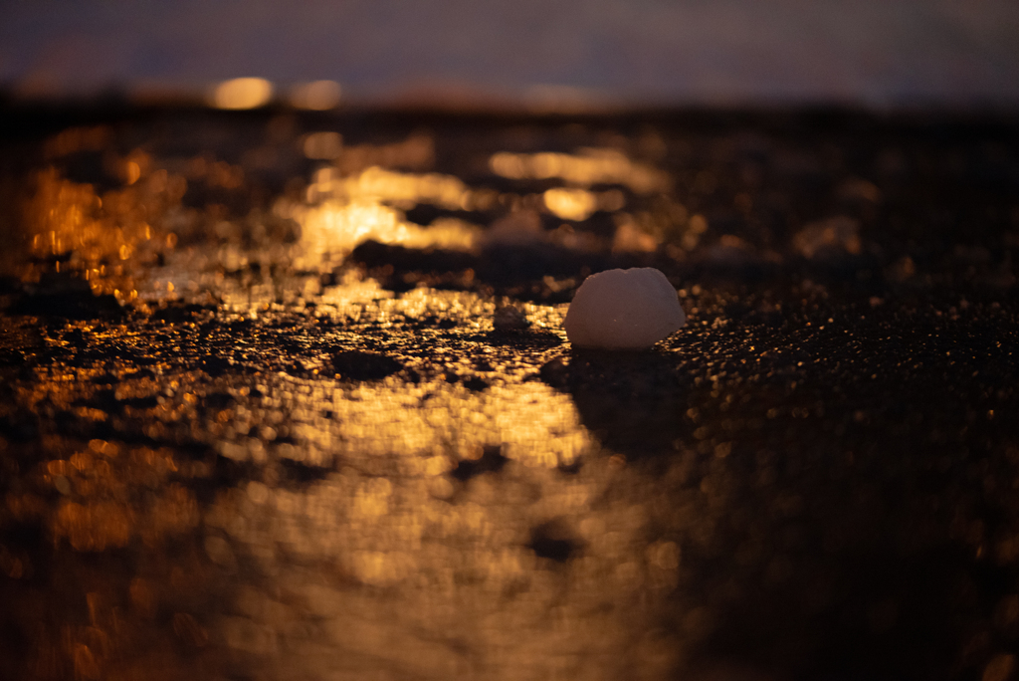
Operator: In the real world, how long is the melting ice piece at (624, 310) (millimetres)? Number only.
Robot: 29
